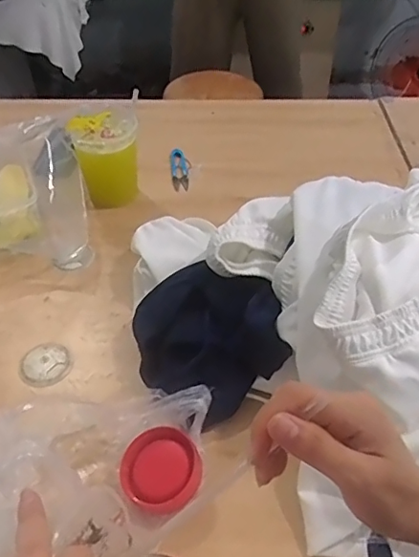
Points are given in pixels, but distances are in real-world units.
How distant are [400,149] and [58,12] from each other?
1.108 meters

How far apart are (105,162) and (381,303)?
0.514 metres

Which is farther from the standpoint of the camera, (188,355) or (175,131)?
(175,131)

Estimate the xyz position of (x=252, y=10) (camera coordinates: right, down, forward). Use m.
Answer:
(0.116, -0.733, 1.438)

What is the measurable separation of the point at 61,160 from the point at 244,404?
51.2cm

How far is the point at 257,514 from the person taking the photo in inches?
22.59

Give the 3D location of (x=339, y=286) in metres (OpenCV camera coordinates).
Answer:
(0.134, 0.008, 0.548)

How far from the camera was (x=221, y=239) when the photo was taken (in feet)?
2.203

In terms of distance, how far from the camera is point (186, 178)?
96.5cm

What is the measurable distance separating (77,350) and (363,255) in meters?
0.391

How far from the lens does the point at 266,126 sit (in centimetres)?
109.9

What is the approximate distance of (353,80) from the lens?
8.431 feet

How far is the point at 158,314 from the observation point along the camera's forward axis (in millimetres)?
682

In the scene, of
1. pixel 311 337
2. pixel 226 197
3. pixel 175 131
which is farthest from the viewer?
pixel 175 131

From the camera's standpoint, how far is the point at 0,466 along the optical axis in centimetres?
43.0

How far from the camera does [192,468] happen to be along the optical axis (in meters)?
0.569

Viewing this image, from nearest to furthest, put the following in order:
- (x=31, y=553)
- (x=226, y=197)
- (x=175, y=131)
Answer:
(x=31, y=553)
(x=226, y=197)
(x=175, y=131)

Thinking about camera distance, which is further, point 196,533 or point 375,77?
point 375,77

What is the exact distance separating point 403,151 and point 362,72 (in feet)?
5.174

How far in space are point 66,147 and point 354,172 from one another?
0.541m

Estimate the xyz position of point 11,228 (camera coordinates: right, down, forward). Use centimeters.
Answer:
(-30.9, -7.8, 84.5)

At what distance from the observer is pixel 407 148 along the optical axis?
1036 millimetres

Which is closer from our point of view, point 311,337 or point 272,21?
point 311,337
